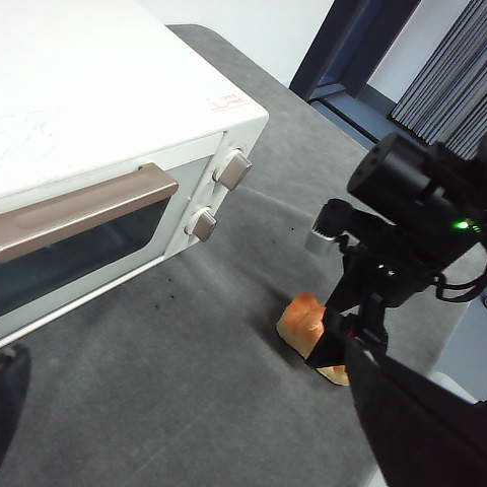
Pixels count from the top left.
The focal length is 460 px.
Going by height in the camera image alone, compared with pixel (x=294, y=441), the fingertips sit higher.
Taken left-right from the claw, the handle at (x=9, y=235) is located 9 cm to the left.
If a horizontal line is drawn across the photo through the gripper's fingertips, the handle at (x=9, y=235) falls above it.
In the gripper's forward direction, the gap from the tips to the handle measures 12 cm.
